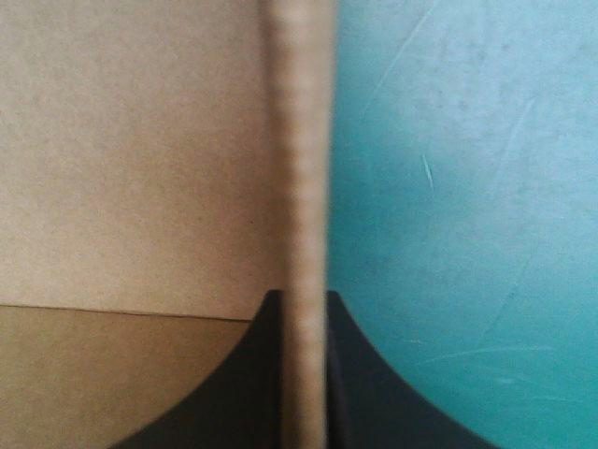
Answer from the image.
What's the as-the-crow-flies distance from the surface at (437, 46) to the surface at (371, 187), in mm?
Roughly 49 mm.
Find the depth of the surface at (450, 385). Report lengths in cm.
Roughly 18 cm.
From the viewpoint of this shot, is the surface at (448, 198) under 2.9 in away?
No.
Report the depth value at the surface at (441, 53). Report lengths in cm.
Roughly 14 cm.
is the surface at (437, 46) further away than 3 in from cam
Yes.
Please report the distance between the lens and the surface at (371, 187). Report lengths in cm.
Roughly 16 cm.
